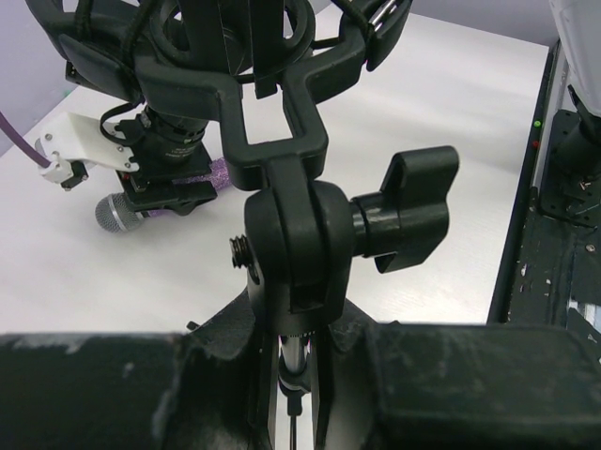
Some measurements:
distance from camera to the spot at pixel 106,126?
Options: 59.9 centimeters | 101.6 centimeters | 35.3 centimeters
35.3 centimeters
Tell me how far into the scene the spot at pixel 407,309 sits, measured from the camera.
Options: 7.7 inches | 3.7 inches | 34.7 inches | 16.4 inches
16.4 inches
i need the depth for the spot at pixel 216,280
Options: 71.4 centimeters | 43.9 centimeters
43.9 centimeters
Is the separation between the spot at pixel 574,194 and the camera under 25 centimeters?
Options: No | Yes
No
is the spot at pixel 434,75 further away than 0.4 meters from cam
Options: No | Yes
Yes
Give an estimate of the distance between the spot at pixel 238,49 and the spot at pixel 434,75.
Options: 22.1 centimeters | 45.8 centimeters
45.8 centimeters
